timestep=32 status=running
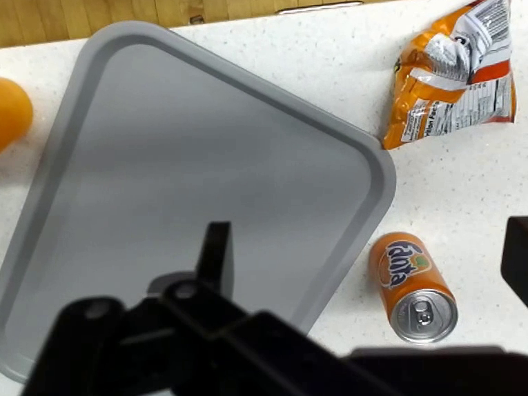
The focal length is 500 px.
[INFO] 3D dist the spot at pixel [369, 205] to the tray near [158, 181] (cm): 20
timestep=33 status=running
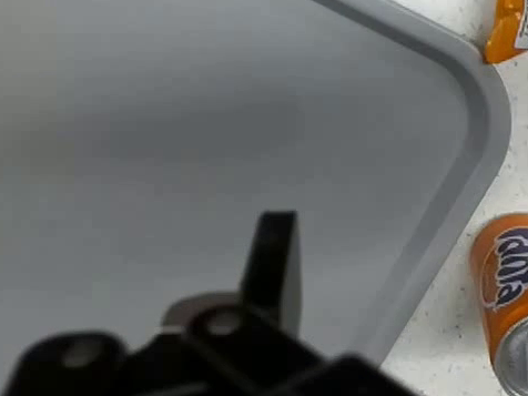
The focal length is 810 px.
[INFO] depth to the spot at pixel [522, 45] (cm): 37
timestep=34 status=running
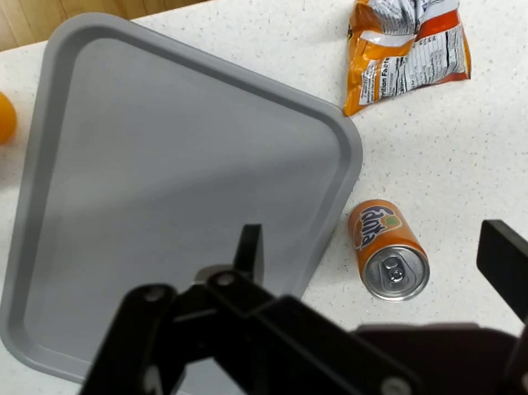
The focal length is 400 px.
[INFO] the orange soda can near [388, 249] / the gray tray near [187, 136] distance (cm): 22
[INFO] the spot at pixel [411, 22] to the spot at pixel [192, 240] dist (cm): 30
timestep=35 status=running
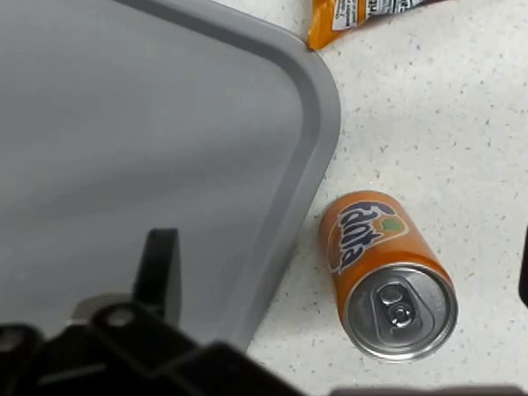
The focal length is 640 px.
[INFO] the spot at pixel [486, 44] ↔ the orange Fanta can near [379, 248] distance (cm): 14
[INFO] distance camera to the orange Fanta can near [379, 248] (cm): 31
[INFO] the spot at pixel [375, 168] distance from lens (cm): 39
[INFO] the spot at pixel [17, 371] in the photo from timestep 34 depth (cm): 53
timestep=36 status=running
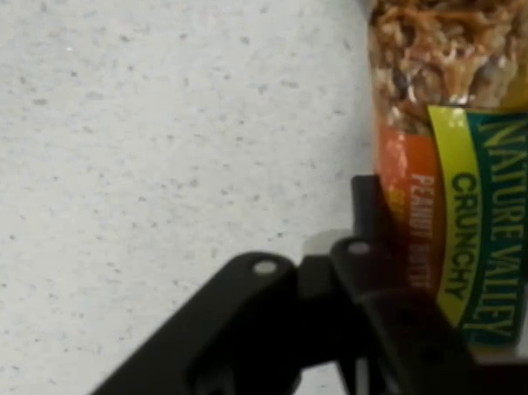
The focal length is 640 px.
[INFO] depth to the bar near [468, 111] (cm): 13
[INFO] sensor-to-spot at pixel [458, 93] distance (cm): 13
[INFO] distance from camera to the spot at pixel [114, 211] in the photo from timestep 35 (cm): 39
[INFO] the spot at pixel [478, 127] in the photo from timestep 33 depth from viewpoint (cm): 41
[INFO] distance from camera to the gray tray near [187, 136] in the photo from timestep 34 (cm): 40
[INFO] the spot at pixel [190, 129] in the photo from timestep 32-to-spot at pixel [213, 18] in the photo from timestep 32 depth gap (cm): 78
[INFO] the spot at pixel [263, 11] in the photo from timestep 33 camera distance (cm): 41
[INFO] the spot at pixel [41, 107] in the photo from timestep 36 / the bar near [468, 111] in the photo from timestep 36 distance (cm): 14
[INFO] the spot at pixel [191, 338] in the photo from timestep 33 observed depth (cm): 11
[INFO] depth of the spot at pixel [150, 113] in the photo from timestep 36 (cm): 21
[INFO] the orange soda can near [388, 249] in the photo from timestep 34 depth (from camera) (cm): 31
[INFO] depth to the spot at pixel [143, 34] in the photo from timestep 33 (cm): 43
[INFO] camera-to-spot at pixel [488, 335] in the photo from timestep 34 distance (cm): 9
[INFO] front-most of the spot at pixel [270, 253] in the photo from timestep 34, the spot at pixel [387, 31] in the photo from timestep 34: spot at pixel [387, 31] in the photo from timestep 34
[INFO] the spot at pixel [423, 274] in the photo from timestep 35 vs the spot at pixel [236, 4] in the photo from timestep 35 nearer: spot at pixel [423, 274] in the photo from timestep 35
